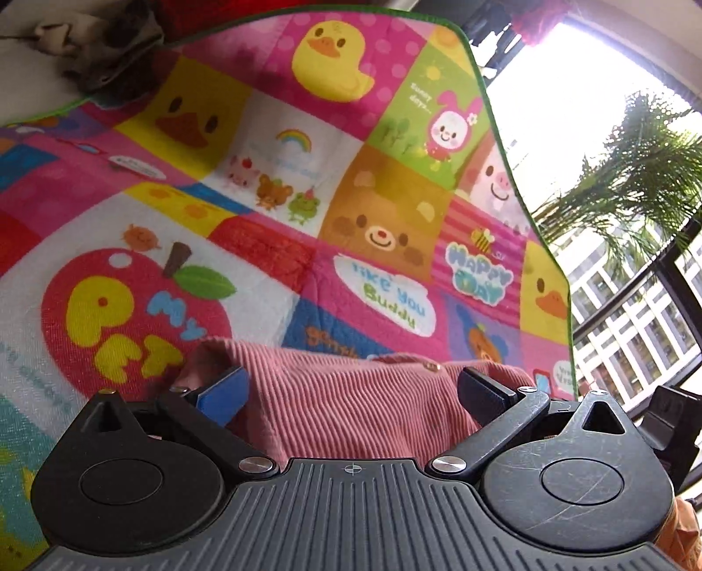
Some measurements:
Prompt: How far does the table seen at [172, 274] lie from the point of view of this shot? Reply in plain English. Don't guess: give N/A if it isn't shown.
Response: N/A

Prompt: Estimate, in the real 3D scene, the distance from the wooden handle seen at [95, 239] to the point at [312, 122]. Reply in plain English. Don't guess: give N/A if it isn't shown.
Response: N/A

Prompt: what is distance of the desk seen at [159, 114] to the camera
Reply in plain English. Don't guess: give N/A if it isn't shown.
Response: N/A

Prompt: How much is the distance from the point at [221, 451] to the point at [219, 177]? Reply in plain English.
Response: It comes to 18.6 inches.

